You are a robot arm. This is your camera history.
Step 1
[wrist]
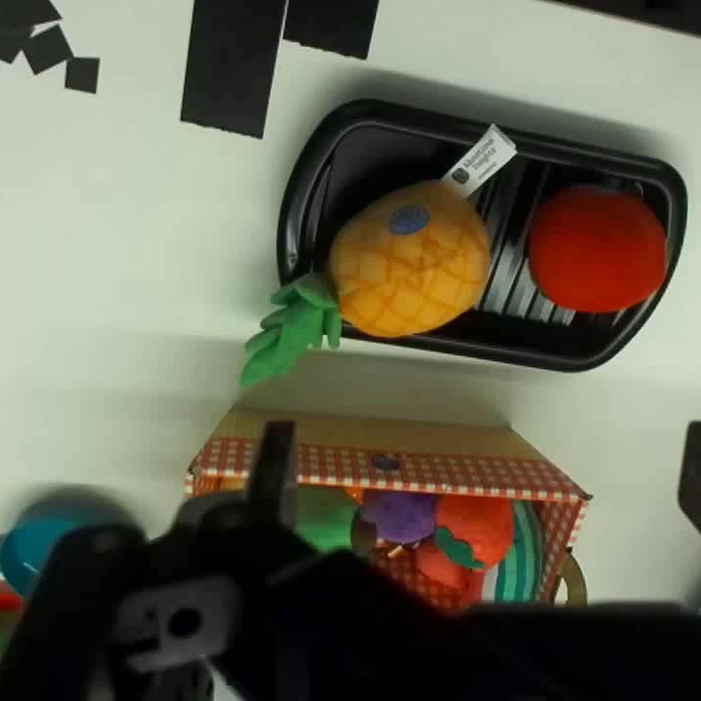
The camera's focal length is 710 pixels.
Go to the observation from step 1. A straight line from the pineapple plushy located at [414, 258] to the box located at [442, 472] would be 0.15 meters long.
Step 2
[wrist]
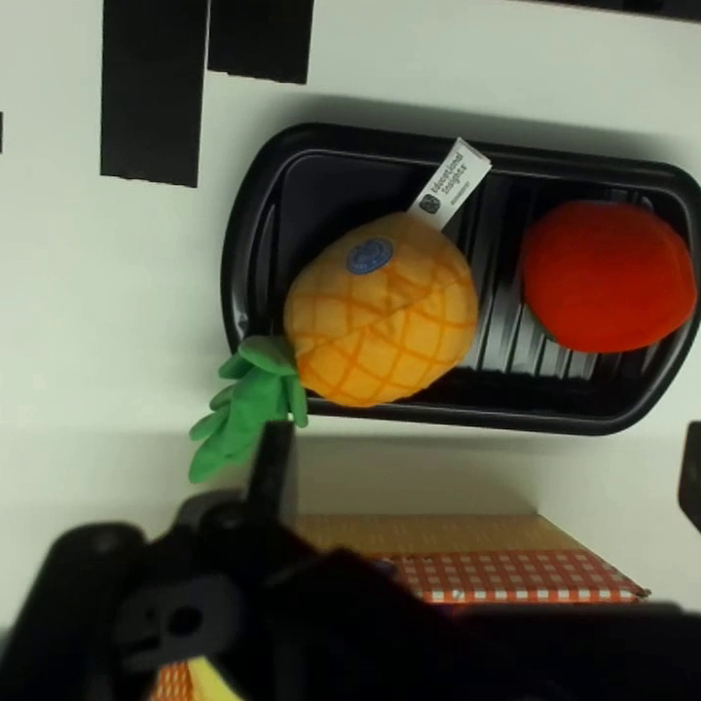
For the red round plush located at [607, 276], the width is 0.08 meters.
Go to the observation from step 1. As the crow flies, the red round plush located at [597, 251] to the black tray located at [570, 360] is 0.11 meters.
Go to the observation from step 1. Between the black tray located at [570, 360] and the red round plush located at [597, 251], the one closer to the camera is the red round plush.
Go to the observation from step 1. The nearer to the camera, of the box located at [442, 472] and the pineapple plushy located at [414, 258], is the pineapple plushy.
